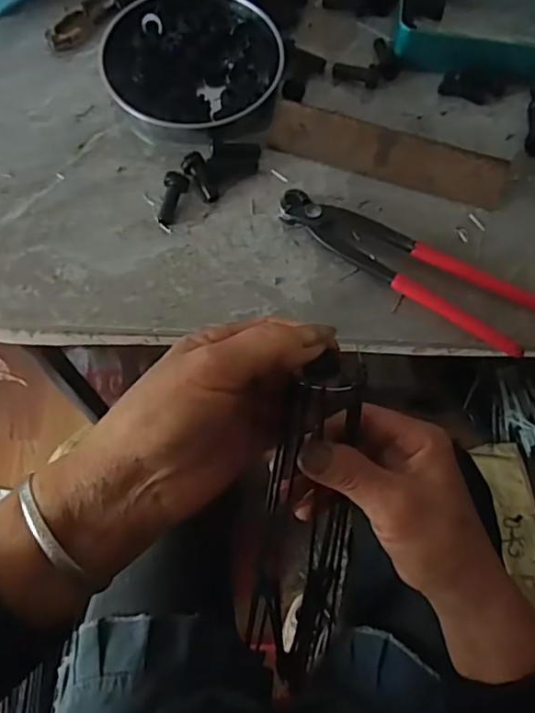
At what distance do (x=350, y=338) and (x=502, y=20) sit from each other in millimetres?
332

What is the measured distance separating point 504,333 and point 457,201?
0.116 m

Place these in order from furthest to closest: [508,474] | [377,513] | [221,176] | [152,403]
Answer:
1. [508,474]
2. [221,176]
3. [377,513]
4. [152,403]

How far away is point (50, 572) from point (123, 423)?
0.065 m

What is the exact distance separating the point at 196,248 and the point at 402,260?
15.0 centimetres

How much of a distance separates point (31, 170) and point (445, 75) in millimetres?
344

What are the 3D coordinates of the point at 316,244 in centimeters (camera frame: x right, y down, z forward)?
(3.7, -8.3, 43.0)

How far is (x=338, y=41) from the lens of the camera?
51.4 centimetres

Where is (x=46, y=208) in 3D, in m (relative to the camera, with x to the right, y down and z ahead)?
(-0.163, -0.110, 0.438)

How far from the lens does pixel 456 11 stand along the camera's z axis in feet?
1.662

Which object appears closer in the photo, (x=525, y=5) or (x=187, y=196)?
(x=187, y=196)

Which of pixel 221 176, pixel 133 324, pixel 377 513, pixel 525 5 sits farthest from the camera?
pixel 525 5

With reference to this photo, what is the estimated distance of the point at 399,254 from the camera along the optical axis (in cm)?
42.2

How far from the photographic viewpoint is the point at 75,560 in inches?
9.39

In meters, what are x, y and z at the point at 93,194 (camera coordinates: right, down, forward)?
(-0.130, -0.122, 0.443)

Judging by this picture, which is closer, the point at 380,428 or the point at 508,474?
the point at 380,428

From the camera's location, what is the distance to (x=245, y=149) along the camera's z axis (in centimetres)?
45.2

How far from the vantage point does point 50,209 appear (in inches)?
17.24

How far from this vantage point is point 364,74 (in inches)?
19.08

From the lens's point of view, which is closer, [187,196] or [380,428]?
[380,428]

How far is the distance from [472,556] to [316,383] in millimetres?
119

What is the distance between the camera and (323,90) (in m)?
0.490

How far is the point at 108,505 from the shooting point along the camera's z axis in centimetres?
24.2
